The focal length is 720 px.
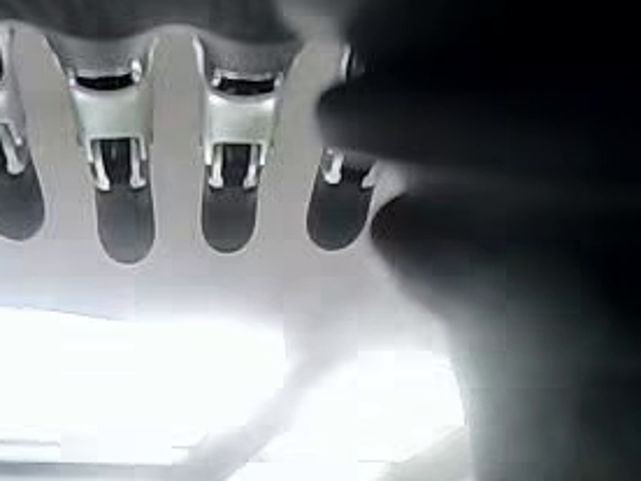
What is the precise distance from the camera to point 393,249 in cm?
6.6

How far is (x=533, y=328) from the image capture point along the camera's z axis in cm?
5.5

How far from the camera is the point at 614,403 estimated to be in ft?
0.176

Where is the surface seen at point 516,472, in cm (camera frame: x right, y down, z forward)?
(1.6, 1.9, 5.8)

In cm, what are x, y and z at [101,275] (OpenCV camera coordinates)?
(-26.6, 4.0, 86.0)

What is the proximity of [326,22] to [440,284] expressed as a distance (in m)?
0.023

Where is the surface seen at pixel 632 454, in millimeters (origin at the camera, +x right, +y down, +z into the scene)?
(22, 15, 53)

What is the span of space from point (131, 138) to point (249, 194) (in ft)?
0.088

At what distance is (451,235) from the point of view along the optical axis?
0.193 feet

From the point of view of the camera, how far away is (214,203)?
0.147m

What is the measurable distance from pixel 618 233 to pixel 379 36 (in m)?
0.022

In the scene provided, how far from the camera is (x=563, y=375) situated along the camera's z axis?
54 millimetres

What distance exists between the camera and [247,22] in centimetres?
8.9

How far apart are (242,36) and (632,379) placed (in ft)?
0.201

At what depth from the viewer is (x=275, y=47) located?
0.307 feet

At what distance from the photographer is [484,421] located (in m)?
0.066
